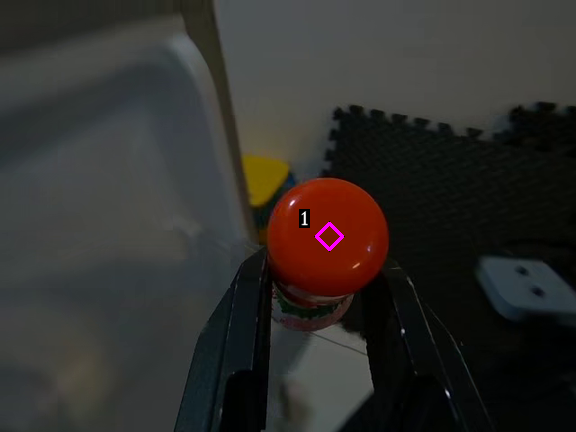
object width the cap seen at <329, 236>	2.8 cm
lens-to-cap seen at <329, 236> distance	8.2 cm
